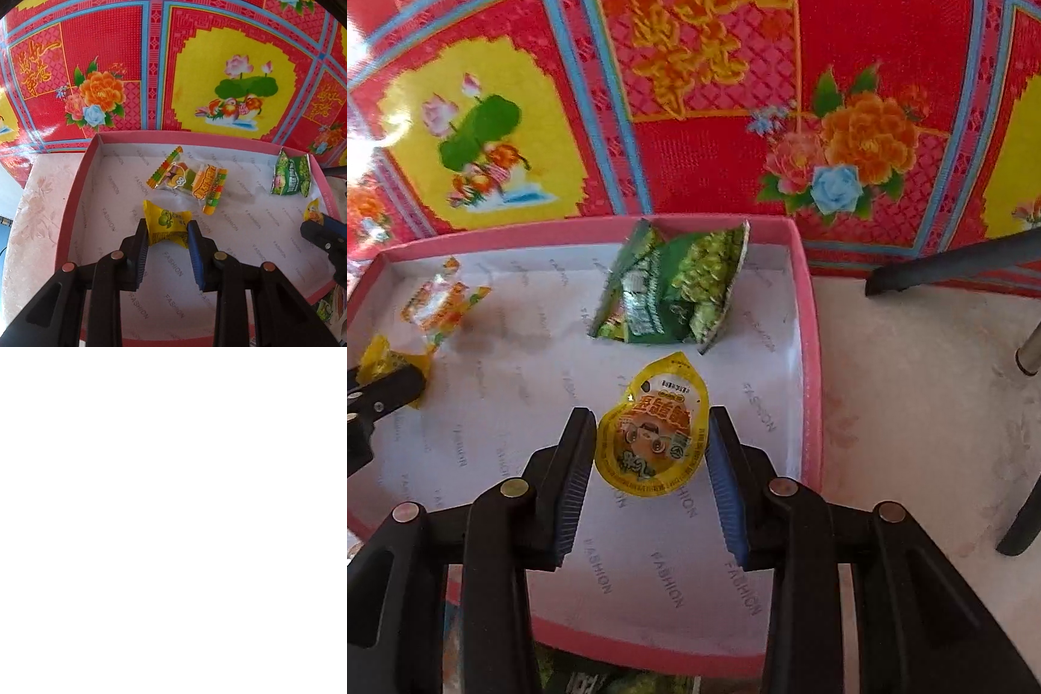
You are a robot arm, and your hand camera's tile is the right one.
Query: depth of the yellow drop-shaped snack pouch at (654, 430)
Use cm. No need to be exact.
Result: 11 cm.
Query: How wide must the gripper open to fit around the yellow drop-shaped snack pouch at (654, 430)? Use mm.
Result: 46 mm.
